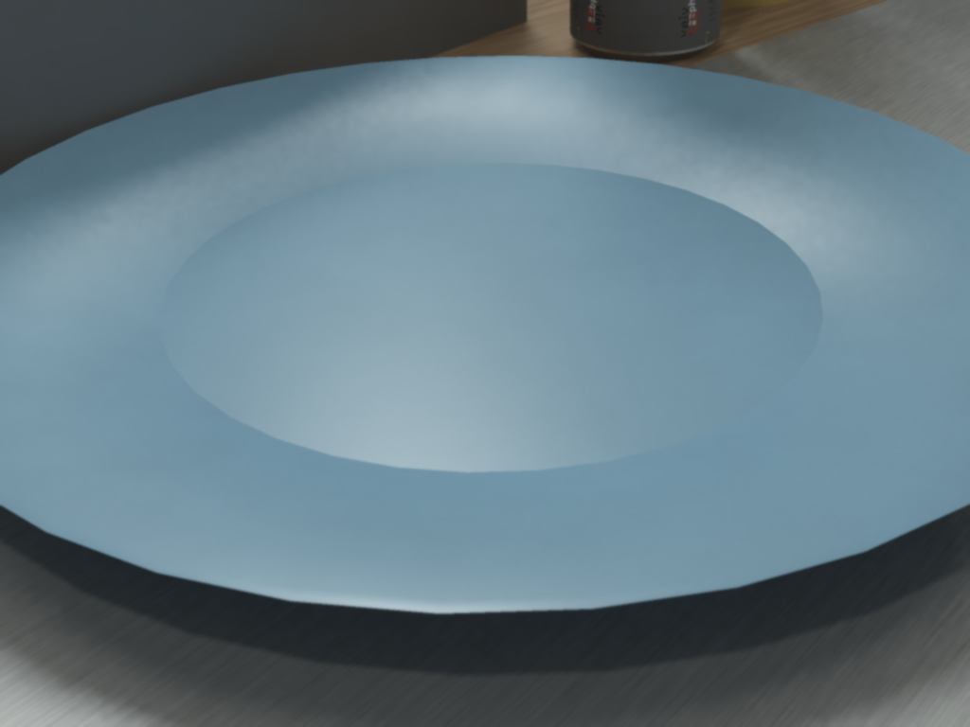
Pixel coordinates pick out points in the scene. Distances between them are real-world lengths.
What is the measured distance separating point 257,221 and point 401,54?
5.42 inches

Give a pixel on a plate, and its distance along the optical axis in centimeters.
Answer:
[487, 333], 32.1 centimeters

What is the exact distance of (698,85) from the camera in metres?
0.426

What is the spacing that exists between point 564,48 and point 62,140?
0.189 metres

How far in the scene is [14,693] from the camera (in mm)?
229

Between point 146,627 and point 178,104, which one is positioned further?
point 178,104

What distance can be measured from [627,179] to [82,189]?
145 mm

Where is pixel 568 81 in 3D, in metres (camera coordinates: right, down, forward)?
(0.025, -0.085, 0.435)

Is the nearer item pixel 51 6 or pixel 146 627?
pixel 146 627

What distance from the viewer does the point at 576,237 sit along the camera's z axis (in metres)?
0.363

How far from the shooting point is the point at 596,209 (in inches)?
14.88

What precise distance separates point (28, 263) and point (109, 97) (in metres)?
0.086

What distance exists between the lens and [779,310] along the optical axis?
1.075 ft

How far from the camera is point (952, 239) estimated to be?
339mm

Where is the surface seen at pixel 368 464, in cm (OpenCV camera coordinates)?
(-2.2, 1.9, 27.6)

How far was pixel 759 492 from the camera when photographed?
25.2 cm

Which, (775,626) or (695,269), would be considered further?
(695,269)

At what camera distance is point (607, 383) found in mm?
301
